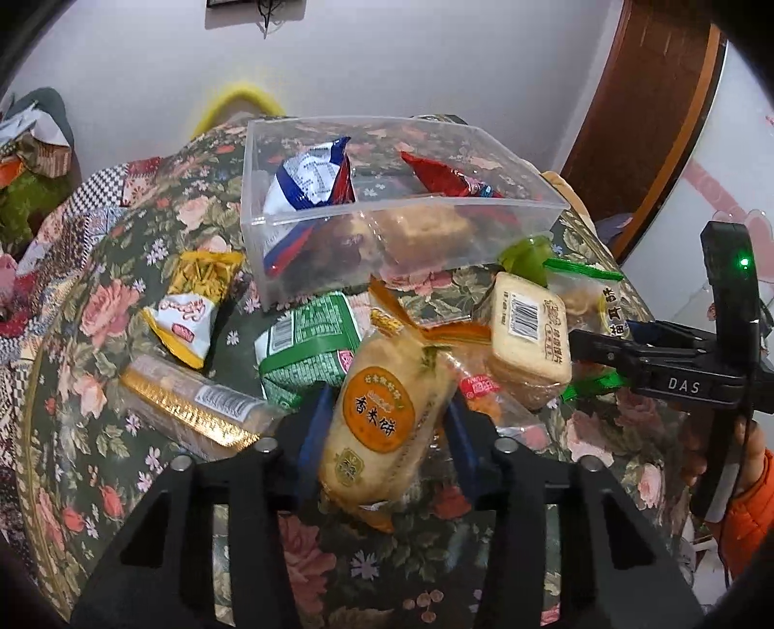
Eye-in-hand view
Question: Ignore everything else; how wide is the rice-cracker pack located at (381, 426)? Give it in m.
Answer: 0.037 metres

